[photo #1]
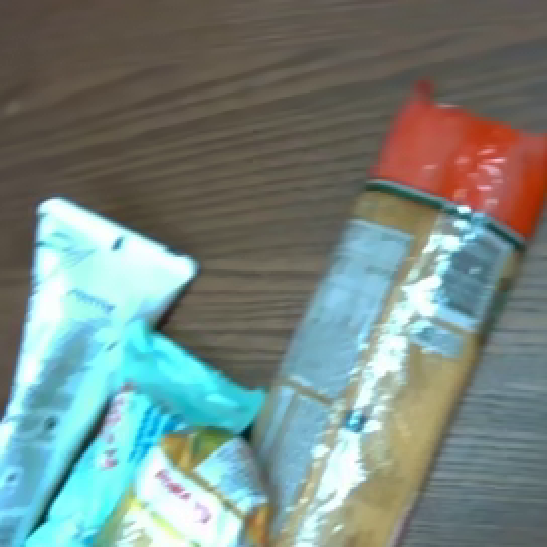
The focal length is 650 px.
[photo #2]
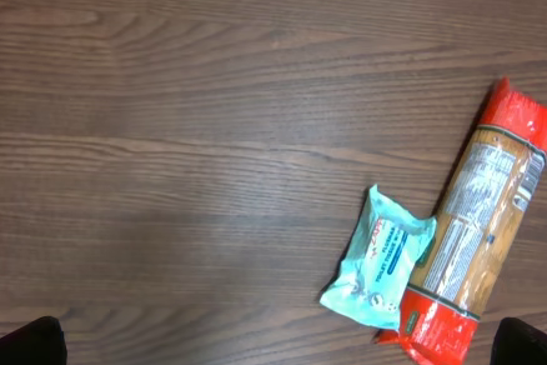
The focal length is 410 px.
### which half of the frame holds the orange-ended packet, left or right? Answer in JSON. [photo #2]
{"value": "right"}

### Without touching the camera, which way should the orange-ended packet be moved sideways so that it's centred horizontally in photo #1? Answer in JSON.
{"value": "left"}

